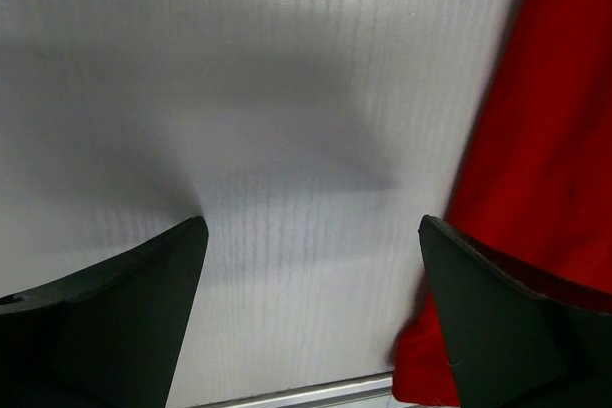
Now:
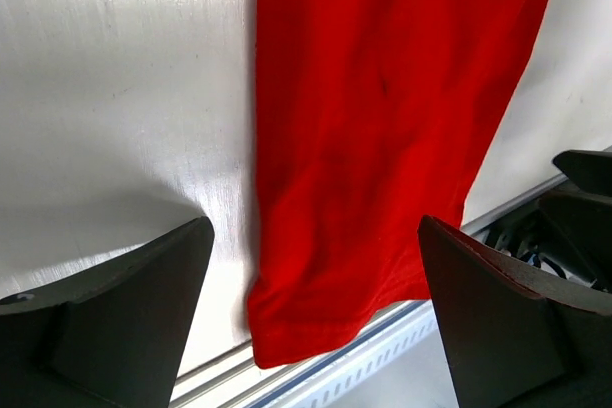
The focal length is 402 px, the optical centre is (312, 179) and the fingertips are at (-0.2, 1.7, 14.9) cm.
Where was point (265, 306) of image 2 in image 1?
[414, 347]
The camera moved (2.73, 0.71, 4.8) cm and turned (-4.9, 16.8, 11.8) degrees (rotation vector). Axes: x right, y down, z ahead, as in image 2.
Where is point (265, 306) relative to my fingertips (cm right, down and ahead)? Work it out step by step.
Same point in image 1: (414, 347)
Lens distortion: small
Corrected for the turn = (414, 347) rotated by (4.9, -16.8, -11.8) degrees = (320, 291)
Shift in x = 320 - 265 = 55 px
Pixels from centre = 320 - 312 = 8 px
Depth = (focal length · move right - pixels from centre · move ahead) / shift = (402 · 2.73 - 8 · 4.8) / 55 = (1097.46 - 38.4) / 55 = 1059.06 / 55 = 19.3 cm
Right of the camera = (x - centre x) · depth / focal length = (265 - 312) · 19.3 / 402 = -2.3 cm
Down from the camera = (y - centre y) · depth / focal length = (306 - 179) · 19.3 / 402 = 6.1 cm
Offset = (right, down, depth) - fingertips = (-2.3, 6.1, 19.3) - (-0.2, 1.7, 14.9) = (-2.1, 4.4, 4.4) cm
Would closing now pinch that exact spot? no
